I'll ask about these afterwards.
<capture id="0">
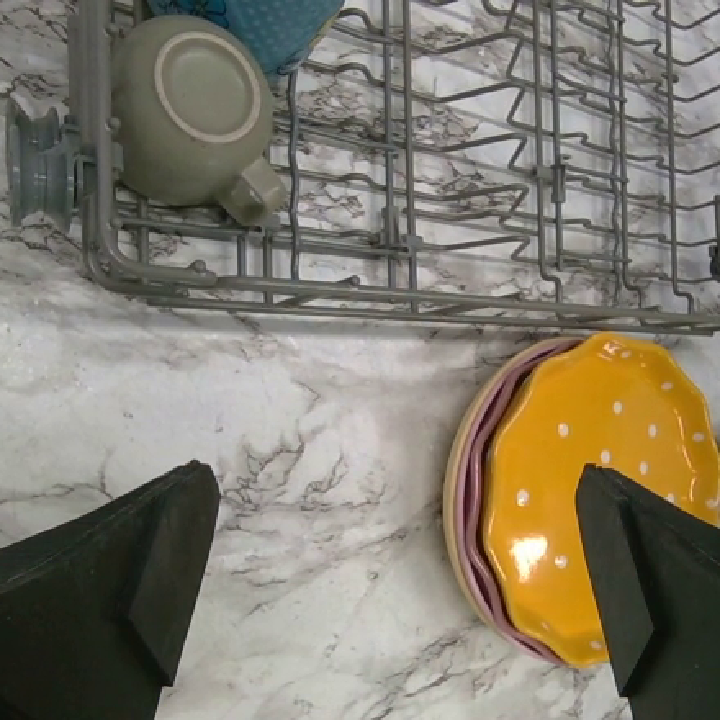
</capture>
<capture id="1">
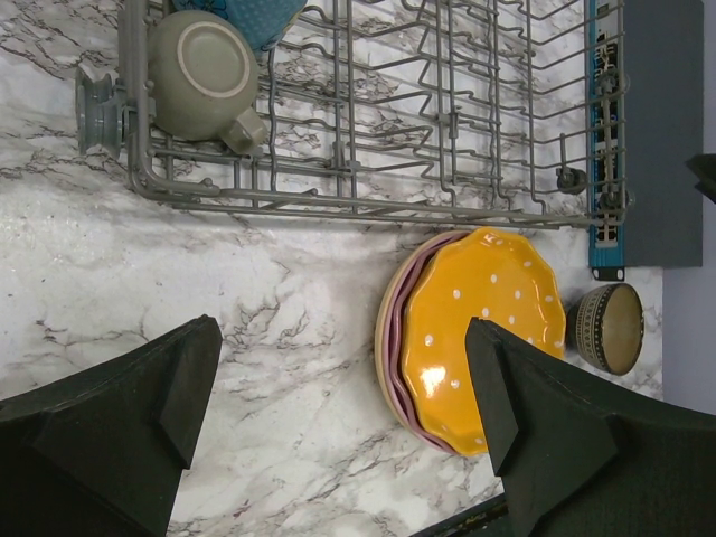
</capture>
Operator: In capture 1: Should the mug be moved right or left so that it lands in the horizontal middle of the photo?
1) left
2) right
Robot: 2
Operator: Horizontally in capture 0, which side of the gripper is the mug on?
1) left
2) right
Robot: 1
